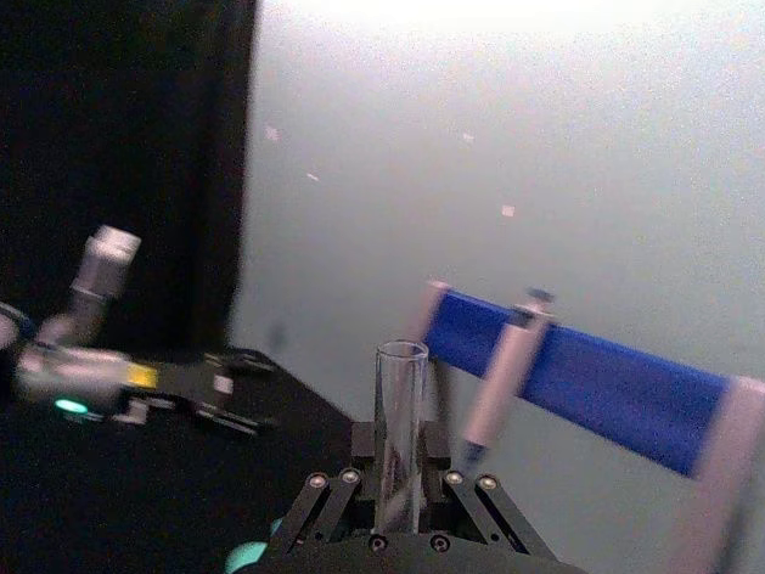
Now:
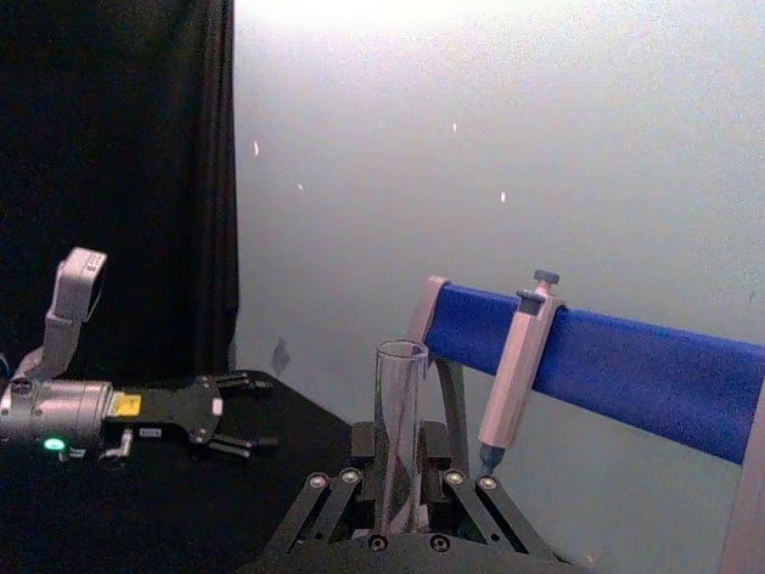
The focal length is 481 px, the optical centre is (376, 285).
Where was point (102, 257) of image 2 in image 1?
[137, 240]
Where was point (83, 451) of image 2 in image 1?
[101, 416]
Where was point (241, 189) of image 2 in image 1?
[252, 171]
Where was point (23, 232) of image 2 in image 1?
[38, 196]
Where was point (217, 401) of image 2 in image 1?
[225, 380]
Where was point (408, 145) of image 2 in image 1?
[421, 150]
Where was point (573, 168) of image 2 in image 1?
[576, 192]
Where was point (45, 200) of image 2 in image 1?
[61, 166]
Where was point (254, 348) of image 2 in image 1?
[251, 327]
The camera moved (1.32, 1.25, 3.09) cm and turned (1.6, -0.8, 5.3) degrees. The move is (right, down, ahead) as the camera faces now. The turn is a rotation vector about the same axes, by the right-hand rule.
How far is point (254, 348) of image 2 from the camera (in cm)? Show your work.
In image 1: (251, 327)
Lens distortion: small
Without the rotation = (251, 327) rotated by (-1.6, 0.8, -5.3) degrees = (263, 351)
Disparity in x = 263 - 254 = 9 px, too small to triangulate
Depth by eye ≈ 103.5 cm
